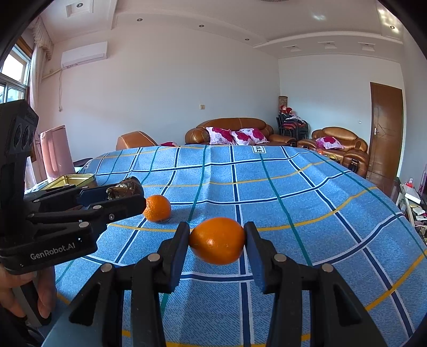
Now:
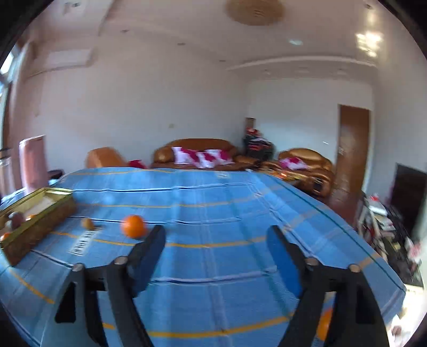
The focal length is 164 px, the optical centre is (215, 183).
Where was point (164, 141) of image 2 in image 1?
[197, 122]
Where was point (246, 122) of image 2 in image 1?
[279, 101]
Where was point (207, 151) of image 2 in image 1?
[240, 131]
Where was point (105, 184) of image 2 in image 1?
[130, 165]
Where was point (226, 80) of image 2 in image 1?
[254, 58]
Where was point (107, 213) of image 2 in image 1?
hidden
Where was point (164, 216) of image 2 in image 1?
[193, 196]
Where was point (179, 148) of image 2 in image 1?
[212, 128]
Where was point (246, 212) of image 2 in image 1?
[286, 190]
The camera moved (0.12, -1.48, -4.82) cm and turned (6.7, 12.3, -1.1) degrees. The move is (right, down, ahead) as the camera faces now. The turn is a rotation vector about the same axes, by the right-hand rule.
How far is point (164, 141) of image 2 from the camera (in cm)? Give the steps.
In image 1: (197, 122)
Lens distortion: small
Corrected for the turn = (197, 122) rotated by (-6.7, -12.3, 1.1) degrees = (162, 140)
Disparity in x = 162 - 164 = -2 px, too small to triangulate
Depth by eye ≈ 289.5 cm
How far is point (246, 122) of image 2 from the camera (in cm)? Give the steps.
In image 1: (279, 101)
Lens distortion: too large to triangulate
Depth by eye ≈ 455.7 cm
